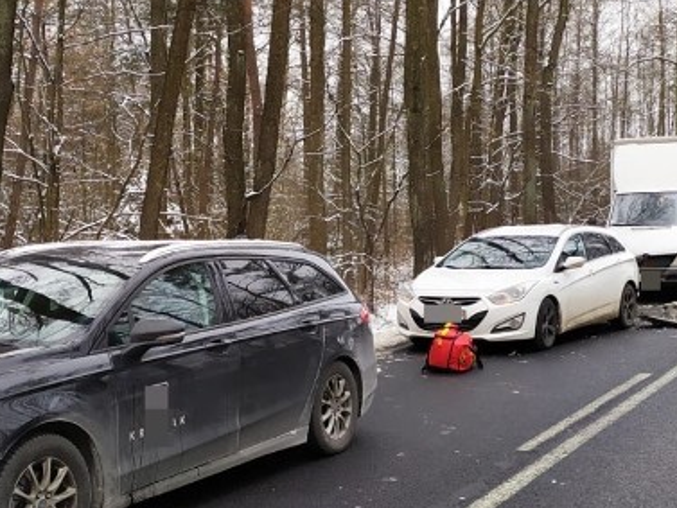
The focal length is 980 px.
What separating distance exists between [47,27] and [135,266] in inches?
680

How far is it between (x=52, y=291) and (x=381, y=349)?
23.4ft

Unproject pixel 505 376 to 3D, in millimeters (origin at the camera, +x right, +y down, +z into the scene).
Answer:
(1785, 1310, 10416)

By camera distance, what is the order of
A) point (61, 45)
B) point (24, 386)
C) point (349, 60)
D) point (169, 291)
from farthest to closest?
1. point (349, 60)
2. point (61, 45)
3. point (169, 291)
4. point (24, 386)

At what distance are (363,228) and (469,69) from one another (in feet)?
39.4

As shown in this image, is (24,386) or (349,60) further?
(349,60)

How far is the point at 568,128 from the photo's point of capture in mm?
38870

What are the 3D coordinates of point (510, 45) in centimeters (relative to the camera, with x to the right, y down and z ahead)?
(474, -569, 2724)

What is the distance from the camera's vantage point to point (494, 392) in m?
9.48

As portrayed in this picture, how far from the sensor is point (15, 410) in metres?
4.56

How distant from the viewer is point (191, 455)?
566 cm

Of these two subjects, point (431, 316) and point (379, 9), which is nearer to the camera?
point (431, 316)

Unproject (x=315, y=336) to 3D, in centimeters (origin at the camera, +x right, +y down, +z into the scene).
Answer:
(-16, 59, 691)

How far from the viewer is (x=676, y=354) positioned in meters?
11.7

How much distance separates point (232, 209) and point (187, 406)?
909cm

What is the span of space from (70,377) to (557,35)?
23.4 m

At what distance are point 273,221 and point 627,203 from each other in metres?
17.1

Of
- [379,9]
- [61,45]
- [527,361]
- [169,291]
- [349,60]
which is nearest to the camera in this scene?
[169,291]

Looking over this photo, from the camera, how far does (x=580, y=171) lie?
40967mm

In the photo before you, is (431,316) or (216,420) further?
(431,316)

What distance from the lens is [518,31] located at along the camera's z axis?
1052 inches

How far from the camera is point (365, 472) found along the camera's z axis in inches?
258

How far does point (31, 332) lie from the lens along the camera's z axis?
522 cm
